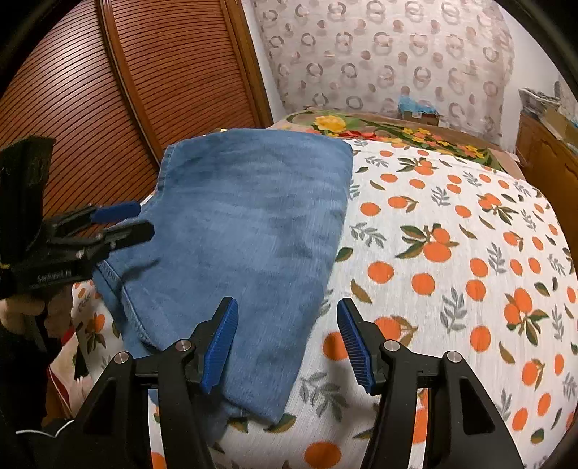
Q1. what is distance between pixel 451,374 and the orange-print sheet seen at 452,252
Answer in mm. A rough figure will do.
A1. 124 mm.

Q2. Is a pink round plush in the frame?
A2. No.

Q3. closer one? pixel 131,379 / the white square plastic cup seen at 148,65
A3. No white square plastic cup in view.

